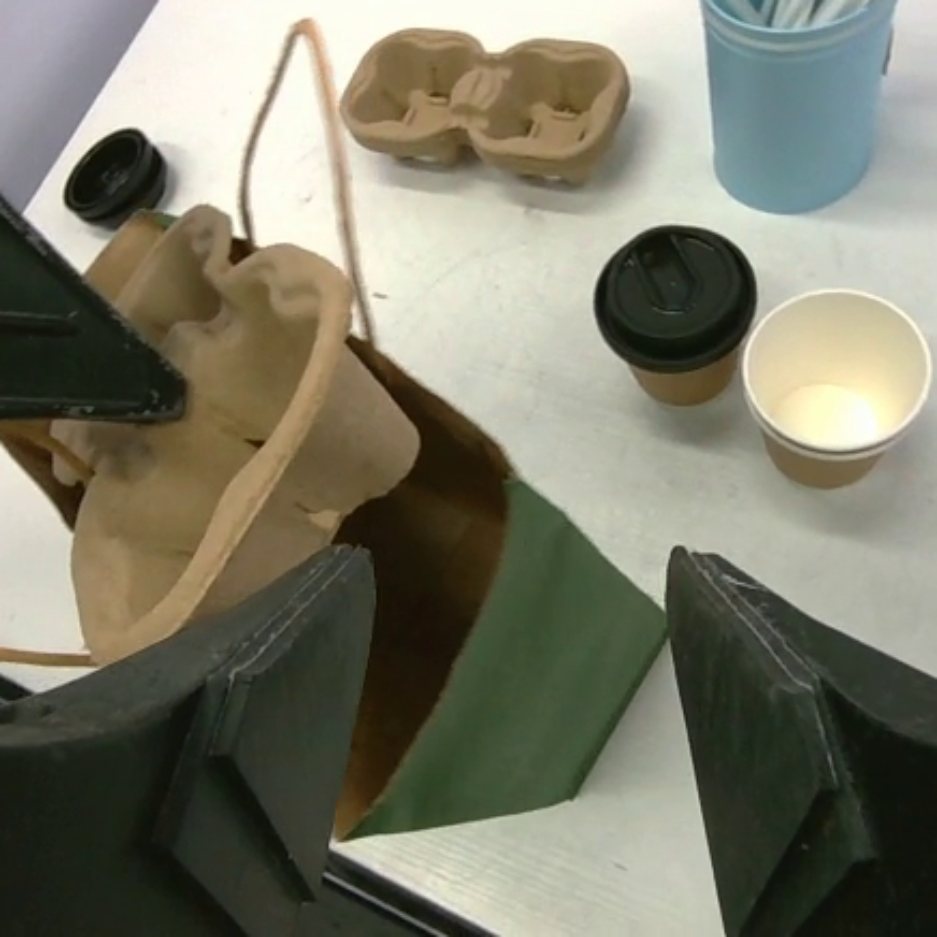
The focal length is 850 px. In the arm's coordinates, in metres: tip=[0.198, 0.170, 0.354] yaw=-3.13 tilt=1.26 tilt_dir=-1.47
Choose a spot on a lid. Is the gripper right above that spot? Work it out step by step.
Lid: pixel (680, 291)
Where the gripper would land: (672, 681)
Offset right in the picture ≈ 0.023 m
Offset up in the picture ≈ 0.194 m
Picture right, in the arm's axes = (cos(yaw), sin(yaw)) = (cos(-3.13), sin(-3.13)) = (-1.000, -0.012)
Picture up, in the arm's axes = (-sin(yaw), cos(yaw)) = (0.012, -1.000)
Move = offset right × picture right + offset up × picture up = 0.023 × (-1.000, -0.012) + 0.194 × (0.012, -1.000) = (-0.021, -0.194) m
Target = tip + move = (0.198, 0.170) + (-0.021, -0.194) = (0.177, -0.024) m
Length of the move = √((-0.021)² + (-0.194)²) = 0.195 m
Lined up (within 0.02 m)? 0.195 ≥ 0.02, so no
